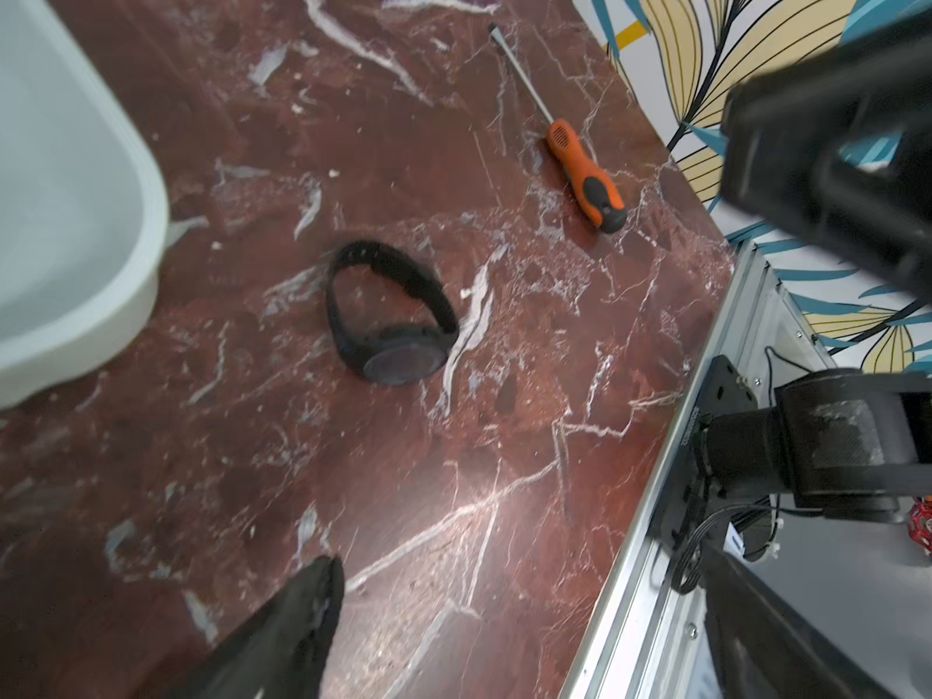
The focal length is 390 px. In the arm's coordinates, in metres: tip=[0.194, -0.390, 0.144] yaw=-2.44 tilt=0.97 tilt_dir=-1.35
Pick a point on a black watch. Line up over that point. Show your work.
Black watch: at (403, 353)
Going straight down, the gripper lands at: (376, 535)
Offset right in the picture ≈ -0.006 m, after correcting for the viewing angle (in raw pixels, the point is right of the landing spot)
Offset up in the picture ≈ 0.080 m
Picture right, in the arm's axes = (cos(yaw), sin(yaw)) = (cos(-2.44), sin(-2.44)) = (-0.764, -0.645)
Picture up, in the arm's axes = (-sin(yaw), cos(yaw)) = (0.645, -0.764)
Move = offset right · picture right + offset up · picture up = -0.006 · (-0.764, -0.645) + 0.080 · (0.645, -0.764) = (0.056, -0.057) m
Target = tip + move = (0.194, -0.390) + (0.056, -0.057) = (0.250, -0.447) m
Length of the move = √(0.056² + (-0.057)²) = 0.080 m
Lined up before the move (within 0.02 m)? 0.080 ≥ 0.02, so no
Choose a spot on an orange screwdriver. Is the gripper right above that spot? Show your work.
Orange screwdriver: at (594, 187)
Going straight down, the gripper lands at: (376, 535)
Offset right in the picture ≈ 0.140 m
Offset up in the picture ≈ 0.248 m
Picture right, in the arm's axes = (cos(yaw), sin(yaw)) = (cos(-2.44), sin(-2.44)) = (-0.764, -0.645)
Picture up, in the arm's axes = (-sin(yaw), cos(yaw)) = (0.645, -0.764)
Move = offset right · picture right + offset up · picture up = 0.140 · (-0.764, -0.645) + 0.248 · (0.645, -0.764) = (0.053, -0.280) m
Target = tip + move = (0.194, -0.390) + (0.053, -0.280) = (0.247, -0.670) m
Length of the move = √(0.053² + (-0.280)²) = 0.285 m
Lined up (within 0.02 m)? 0.285 ≥ 0.02, so no
